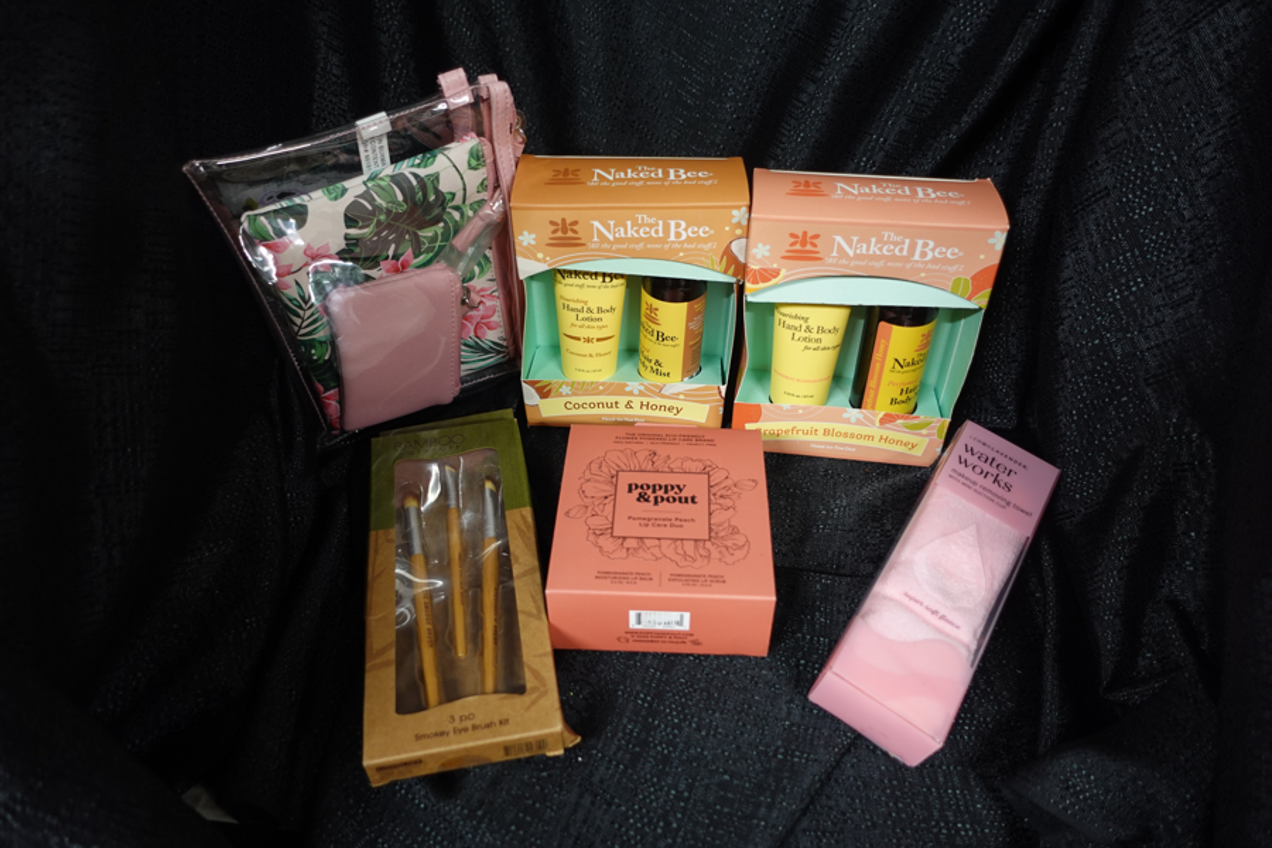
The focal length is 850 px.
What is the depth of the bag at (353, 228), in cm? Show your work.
Edges: (219, 226), (521, 119)
Actual span ≈ 19.6 cm
Span in pixels = √((521 − 219)² + (226 − 119)²) = 320 px
Distance = focal length × actual span / span in pixels = 850 × 19.6 / 320 = 52.1 cm
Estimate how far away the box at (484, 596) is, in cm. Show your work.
Edges: (409, 427), (473, 766)
Actual span ≈ 18.3 cm
Span in pixels = √((473 − 409)² + (766 − 427)²) = 345 px
Distance = focal length × actual span / span in pixels = 850 × 18.3 / 345 = 45.1 cm
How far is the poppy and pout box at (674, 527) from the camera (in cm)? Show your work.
Edges: (659, 428), (659, 652)
Actual span ≈ 12.2 cm
Span in pixels = 652 − 428 = 224 px
Distance = focal length × actual span / span in pixels = 850 × 12.2 / 224 = 46.3 cm
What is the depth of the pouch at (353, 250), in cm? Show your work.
Edges: (213, 218), (517, 112)
Actual span ≈ 19.7 cm
Span in pixels = √((517 − 213)² + (218 − 112)²) = 322 px
Distance = focal length × actual span / span in pixels = 850 × 19.7 / 322 = 52.0 cm
